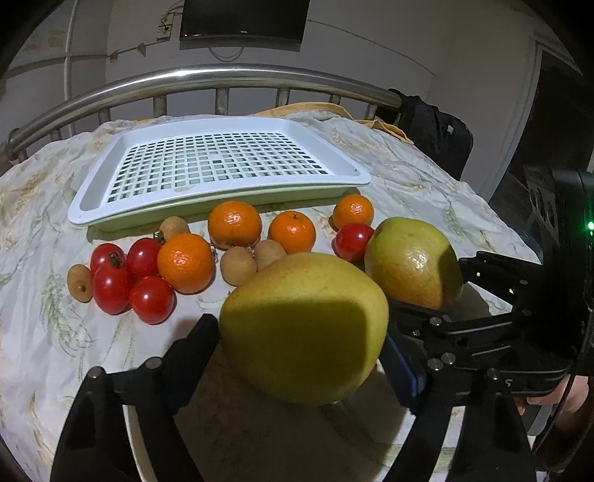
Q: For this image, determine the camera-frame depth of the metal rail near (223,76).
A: About 34.5 centimetres
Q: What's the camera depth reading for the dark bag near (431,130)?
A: About 57.9 centimetres
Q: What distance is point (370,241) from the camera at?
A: About 14.9 centimetres
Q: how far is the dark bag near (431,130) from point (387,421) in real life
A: About 81.6 centimetres
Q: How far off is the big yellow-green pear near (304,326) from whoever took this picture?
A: About 8.3 centimetres
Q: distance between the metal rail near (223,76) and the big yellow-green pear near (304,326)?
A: About 49.6 centimetres
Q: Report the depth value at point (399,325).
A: About 11.6 centimetres
